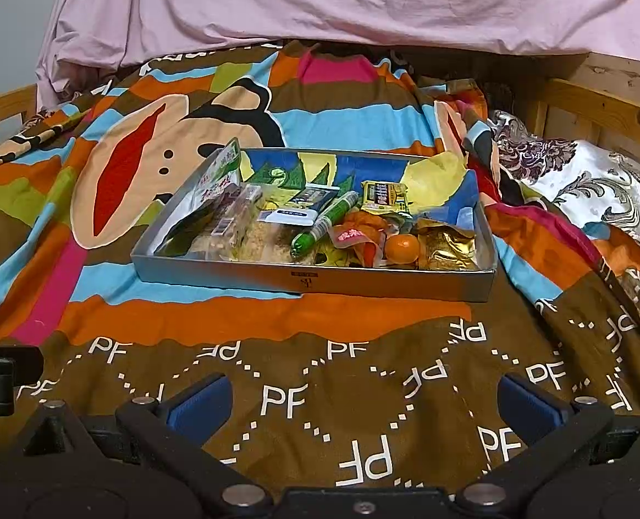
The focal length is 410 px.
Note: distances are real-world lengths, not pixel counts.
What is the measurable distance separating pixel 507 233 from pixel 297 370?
0.911 ft

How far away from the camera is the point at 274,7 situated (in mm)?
699

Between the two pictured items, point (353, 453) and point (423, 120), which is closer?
point (353, 453)

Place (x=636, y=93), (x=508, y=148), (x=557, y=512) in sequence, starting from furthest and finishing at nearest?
(x=508, y=148) > (x=636, y=93) > (x=557, y=512)

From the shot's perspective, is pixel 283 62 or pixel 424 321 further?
pixel 283 62

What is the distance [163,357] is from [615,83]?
0.71 meters

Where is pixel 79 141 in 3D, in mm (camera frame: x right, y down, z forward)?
(-354, -172, 508)

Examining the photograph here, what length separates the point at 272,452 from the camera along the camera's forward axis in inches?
8.54

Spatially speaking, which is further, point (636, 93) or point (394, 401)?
point (636, 93)

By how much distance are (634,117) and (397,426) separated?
0.52 m

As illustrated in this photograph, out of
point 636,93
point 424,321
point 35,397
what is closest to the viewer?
point 35,397

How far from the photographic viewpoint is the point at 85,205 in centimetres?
47.3

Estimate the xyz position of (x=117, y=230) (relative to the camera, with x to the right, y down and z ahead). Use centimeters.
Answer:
(-24.1, -3.5, 44.6)

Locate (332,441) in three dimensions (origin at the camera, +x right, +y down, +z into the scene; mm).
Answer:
(6, 105, 221)

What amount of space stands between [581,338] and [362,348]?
0.17 meters

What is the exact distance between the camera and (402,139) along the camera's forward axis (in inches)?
23.48

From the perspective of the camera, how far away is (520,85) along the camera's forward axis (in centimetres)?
76.1

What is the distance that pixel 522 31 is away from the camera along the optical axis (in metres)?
0.59

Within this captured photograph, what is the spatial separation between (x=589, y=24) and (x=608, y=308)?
1.925 feet

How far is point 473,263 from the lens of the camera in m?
0.37

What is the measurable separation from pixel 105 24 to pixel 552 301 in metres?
1.02

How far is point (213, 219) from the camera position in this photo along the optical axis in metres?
0.43

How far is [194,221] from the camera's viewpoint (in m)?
0.42
